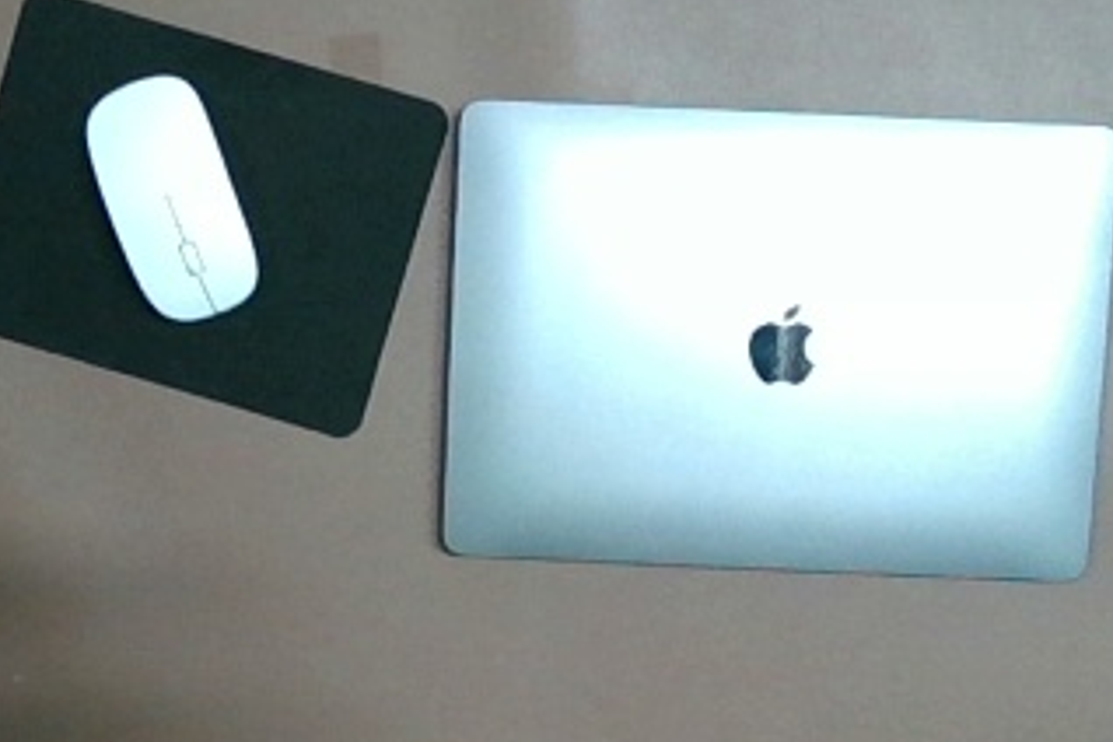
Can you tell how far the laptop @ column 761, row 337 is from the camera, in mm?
~629 mm
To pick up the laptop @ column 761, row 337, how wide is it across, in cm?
~21 cm
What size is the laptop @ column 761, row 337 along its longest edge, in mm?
~301 mm
